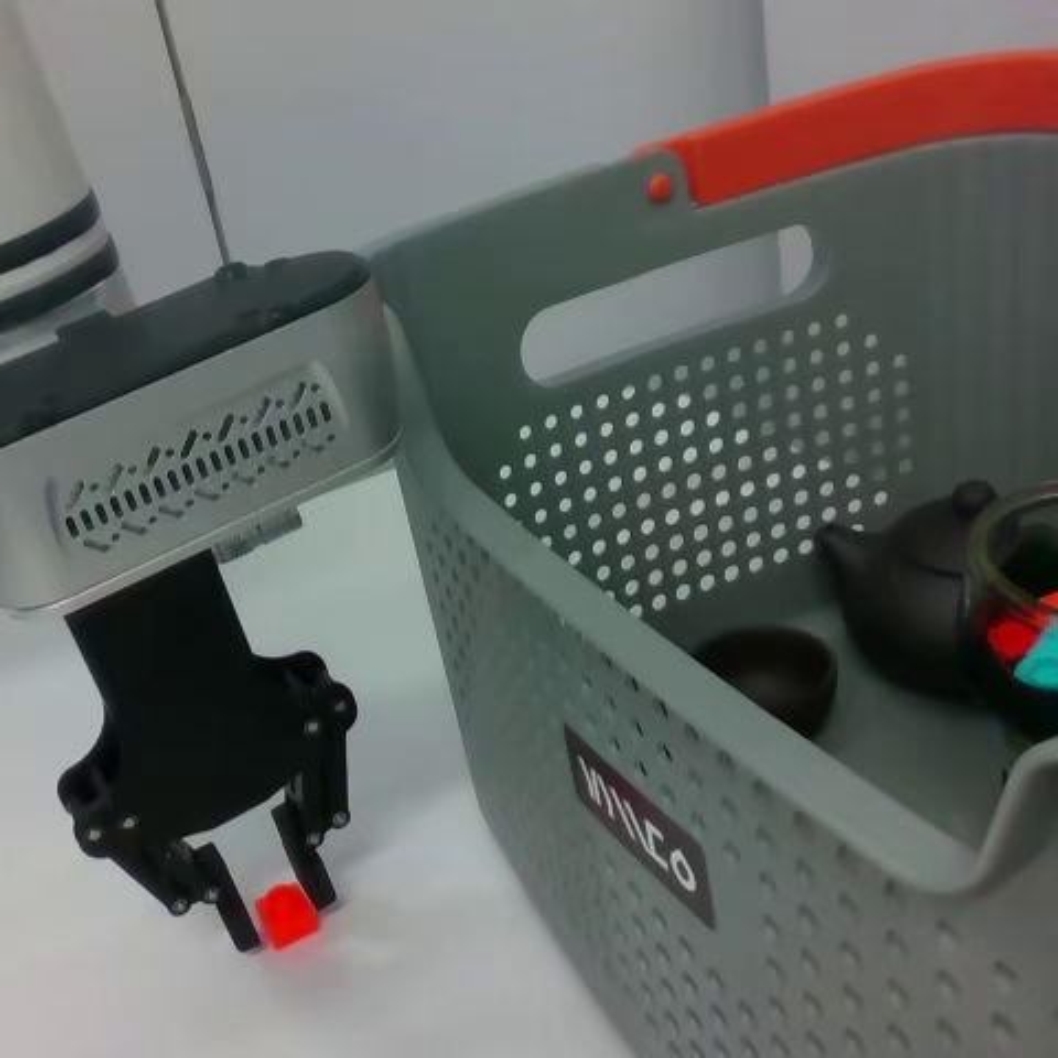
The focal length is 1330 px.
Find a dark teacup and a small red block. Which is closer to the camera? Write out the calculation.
Dark teacup: at (770, 671), depth ≈ 46.4 cm
Small red block: at (287, 915), depth ≈ 41.8 cm
Depths: 41.8 < 46.4
Closer: small red block
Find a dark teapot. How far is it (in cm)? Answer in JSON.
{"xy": [904, 607], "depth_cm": 44.5}
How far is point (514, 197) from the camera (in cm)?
40.9
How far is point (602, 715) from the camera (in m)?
0.28
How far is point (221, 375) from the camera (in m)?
0.29
